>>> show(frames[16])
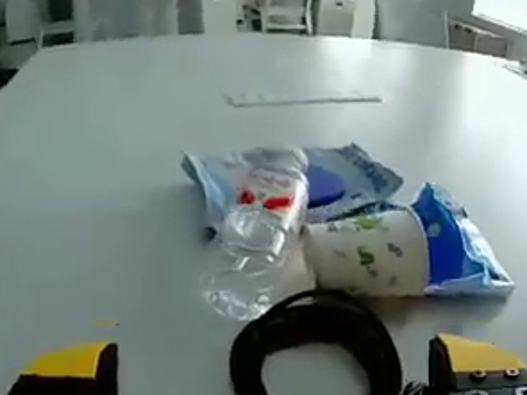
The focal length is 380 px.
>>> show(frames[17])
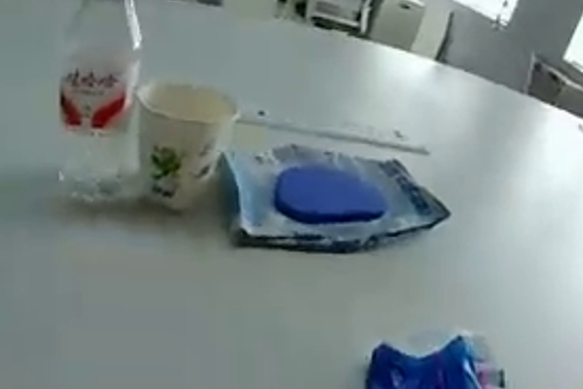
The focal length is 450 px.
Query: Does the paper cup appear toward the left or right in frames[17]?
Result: Left.
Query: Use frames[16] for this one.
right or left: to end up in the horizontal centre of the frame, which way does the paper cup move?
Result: Left.
